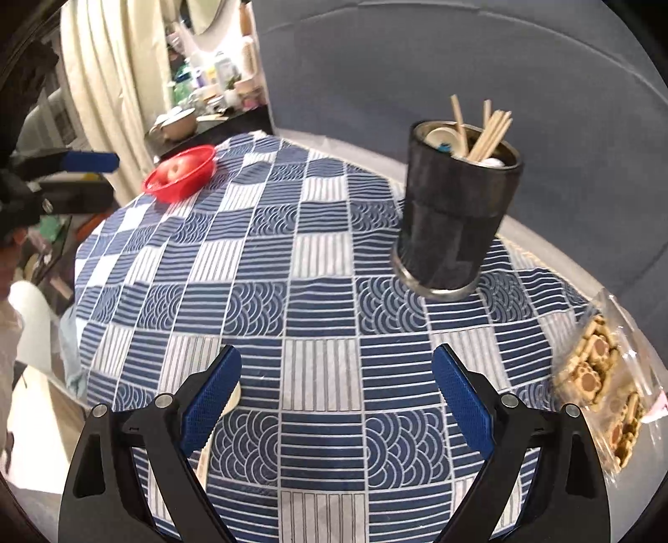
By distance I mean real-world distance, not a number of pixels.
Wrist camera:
**how far the spot at column 406, row 252 from the spot at column 125, row 369
Roughly is fine.**
37cm

**Let me check the distance from the spot at column 404, row 168 to the spot at column 279, row 351. Roughly is fine.**
39cm

**Tell me the distance from the viewpoint to the spot at column 406, row 252. Roughly is fine.**
26cm

**From the camera's point of view, is the spot at column 276, row 162 more than 30cm away? Return a boolean.**
true

**Report the depth value at the spot at column 125, row 369. Roughly is fine.**
23cm

**Tell me how far it is between the spot at column 276, row 162 and the spot at column 343, row 195. Roughly is fine.**
20cm

